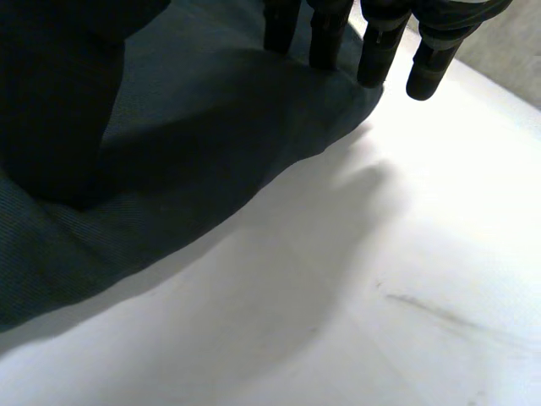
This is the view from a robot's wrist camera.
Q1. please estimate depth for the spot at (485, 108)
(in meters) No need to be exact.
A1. 0.38 metres.

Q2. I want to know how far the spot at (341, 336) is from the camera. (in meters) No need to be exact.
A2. 0.12 metres.

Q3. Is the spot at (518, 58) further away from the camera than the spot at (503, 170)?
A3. Yes.

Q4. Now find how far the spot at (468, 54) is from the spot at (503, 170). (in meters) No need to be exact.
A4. 0.37 metres.

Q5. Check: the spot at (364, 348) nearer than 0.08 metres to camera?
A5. No.

